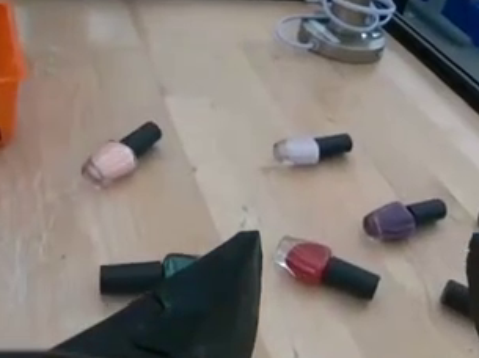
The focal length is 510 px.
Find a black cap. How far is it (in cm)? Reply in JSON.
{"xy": [349, 278], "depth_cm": 28.9}
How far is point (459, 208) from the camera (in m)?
0.382
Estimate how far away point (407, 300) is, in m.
0.302
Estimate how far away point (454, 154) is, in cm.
44.1
